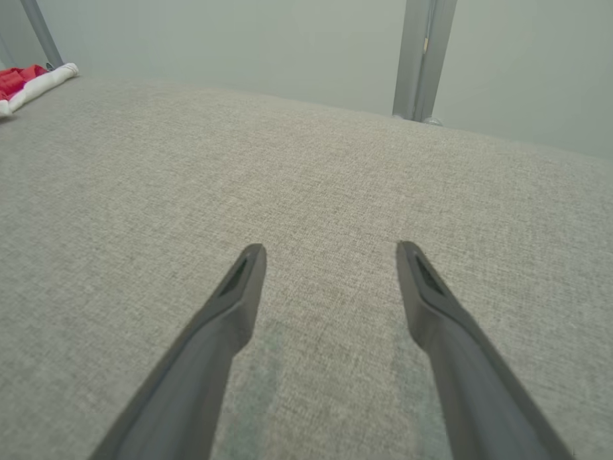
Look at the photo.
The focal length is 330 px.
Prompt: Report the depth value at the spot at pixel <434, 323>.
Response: Maybe 8.0 cm.

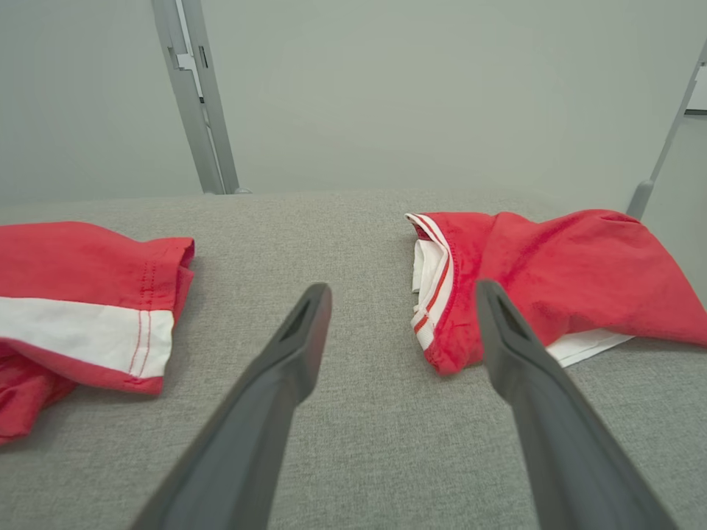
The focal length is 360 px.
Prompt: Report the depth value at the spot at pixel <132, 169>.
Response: Maybe 74.6 cm.

